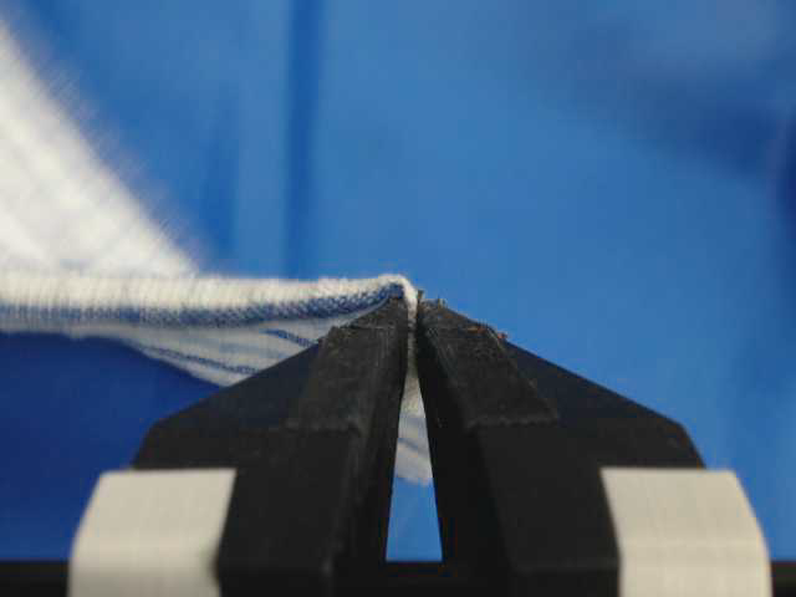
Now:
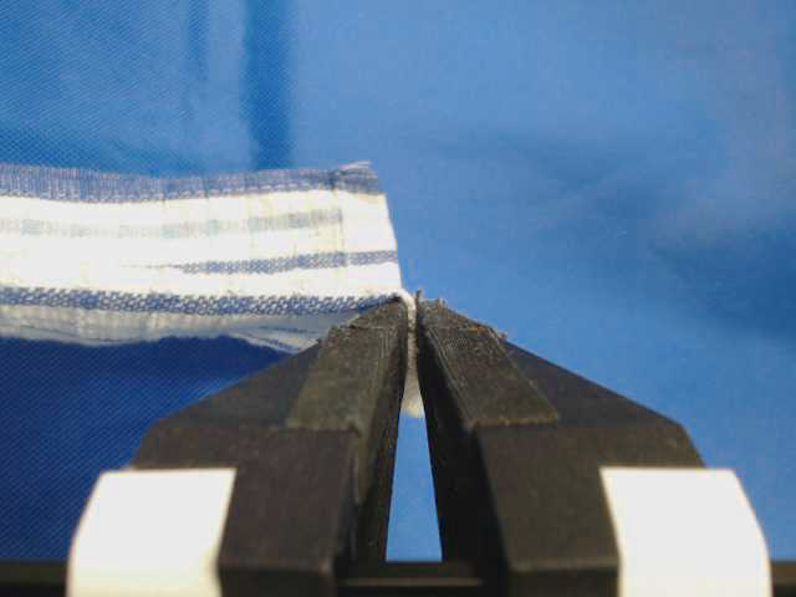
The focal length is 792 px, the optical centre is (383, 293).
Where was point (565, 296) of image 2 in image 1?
[536, 123]
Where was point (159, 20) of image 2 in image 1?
out of view
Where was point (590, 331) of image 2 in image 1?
[555, 152]
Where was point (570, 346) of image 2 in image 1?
[537, 162]
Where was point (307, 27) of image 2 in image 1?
out of view
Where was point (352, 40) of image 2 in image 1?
out of view
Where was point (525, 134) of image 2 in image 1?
out of view
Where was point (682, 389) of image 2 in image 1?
[627, 206]
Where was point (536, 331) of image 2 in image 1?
[511, 148]
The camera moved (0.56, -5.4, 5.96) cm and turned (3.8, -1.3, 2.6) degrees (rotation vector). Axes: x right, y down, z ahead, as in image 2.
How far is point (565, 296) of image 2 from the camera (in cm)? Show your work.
Same point in image 1: (536, 123)
Lens distortion: small
Corrected for the turn = (536, 123) rotated by (-3.8, 1.3, -2.6) degrees = (546, 170)
Shift in y = 170 − 296 = -126 px
Pixels from centre = 170 − 293 = -123 px
Depth = (focal length × move down − pixels from centre × move ahead) / shift = (792 × (-5.4) − (-123) × 5.96) / (-126) = (-4276.8 − (-733.08)) / (-126) = -3543.72 / (-126) = 28.1 cm
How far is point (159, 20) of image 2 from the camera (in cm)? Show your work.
Same point in image 1: out of view, so can't triangulate
Depth ≈ 27.1 cm
